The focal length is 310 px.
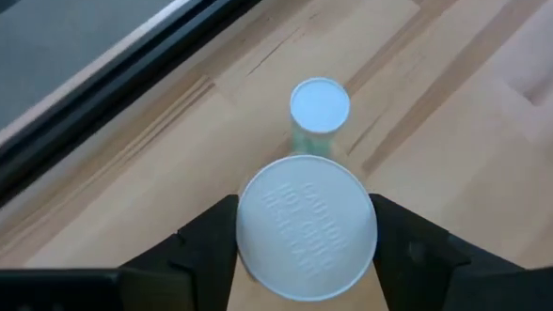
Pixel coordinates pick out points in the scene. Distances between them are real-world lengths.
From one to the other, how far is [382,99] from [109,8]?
126.7 centimetres

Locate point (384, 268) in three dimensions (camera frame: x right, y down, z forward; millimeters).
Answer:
(31, 33, 87)

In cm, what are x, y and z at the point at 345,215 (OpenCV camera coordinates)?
(2.1, 1.8, 9.2)

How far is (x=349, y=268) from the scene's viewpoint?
0.089m

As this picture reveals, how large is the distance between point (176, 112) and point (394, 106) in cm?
14.5

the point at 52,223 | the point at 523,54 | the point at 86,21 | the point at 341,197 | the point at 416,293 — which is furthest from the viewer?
the point at 86,21

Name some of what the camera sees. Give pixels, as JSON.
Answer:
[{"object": "smaller clear bottle", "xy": [320, 109]}]

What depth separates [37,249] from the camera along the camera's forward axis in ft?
0.601

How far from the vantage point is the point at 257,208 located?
3.72 inches

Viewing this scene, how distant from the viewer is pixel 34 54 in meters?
1.103

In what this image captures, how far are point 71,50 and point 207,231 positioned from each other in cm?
129.6

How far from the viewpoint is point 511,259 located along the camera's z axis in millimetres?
175

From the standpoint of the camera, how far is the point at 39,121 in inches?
7.80

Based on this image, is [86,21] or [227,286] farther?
[86,21]

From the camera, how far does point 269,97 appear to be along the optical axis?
205 millimetres

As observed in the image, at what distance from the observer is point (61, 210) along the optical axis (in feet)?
0.615

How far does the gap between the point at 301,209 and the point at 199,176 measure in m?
0.114

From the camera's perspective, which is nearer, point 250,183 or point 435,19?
point 250,183
